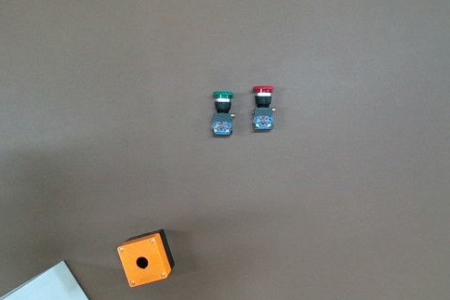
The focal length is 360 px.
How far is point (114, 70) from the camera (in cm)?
66.6
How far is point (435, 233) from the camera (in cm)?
69.0
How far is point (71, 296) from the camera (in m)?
0.666
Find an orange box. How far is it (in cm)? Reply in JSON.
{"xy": [146, 255], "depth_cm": 64.1}
